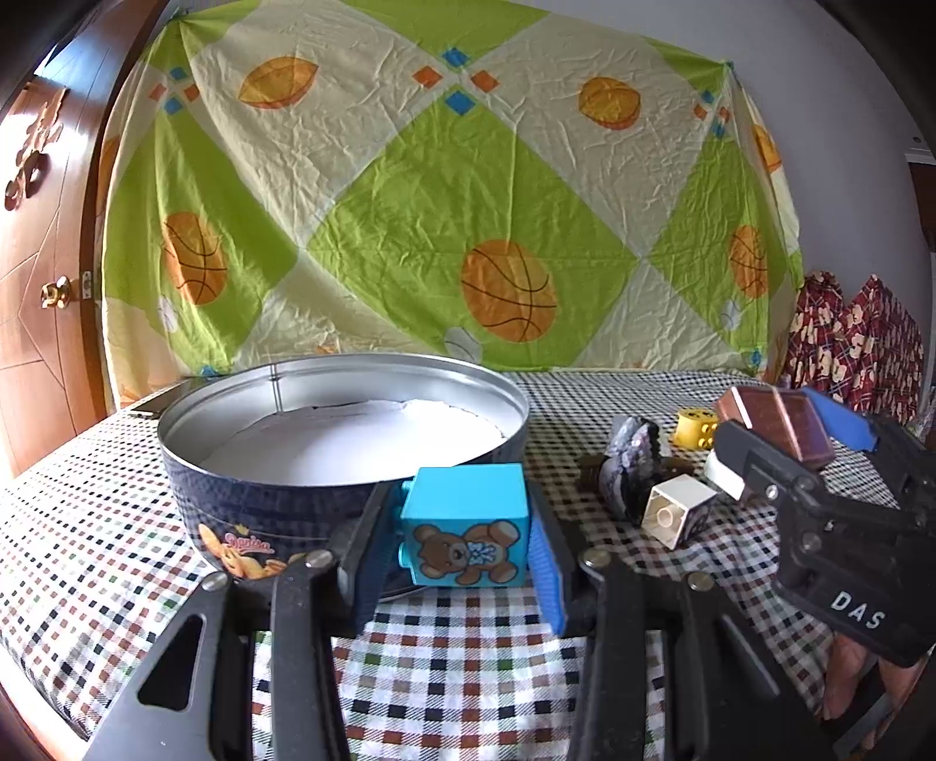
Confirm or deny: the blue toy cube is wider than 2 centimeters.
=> Yes.
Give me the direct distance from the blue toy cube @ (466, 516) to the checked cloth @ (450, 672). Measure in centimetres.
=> 7.8
